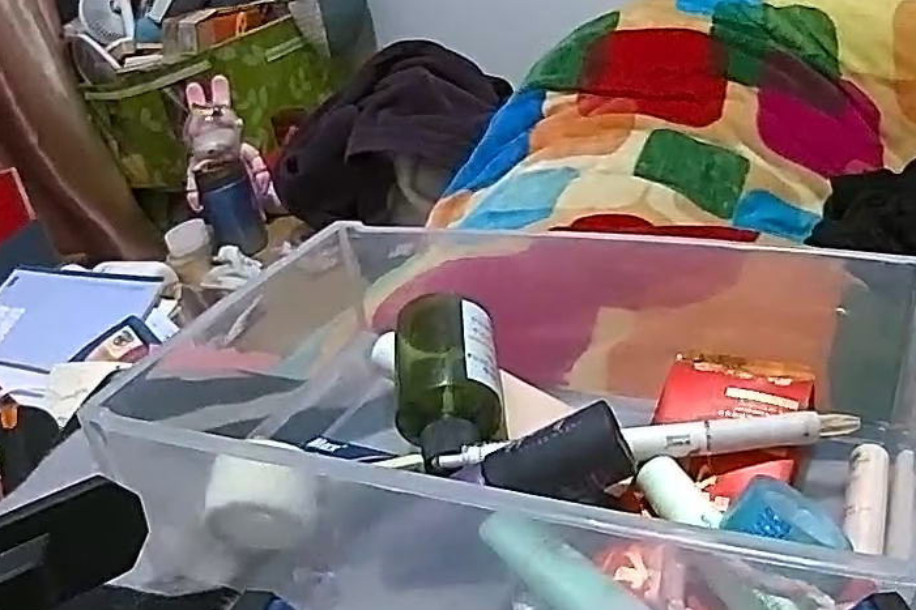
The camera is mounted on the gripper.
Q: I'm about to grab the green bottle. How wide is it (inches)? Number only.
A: 1.6
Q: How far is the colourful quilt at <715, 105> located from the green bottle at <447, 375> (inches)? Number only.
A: 23.0
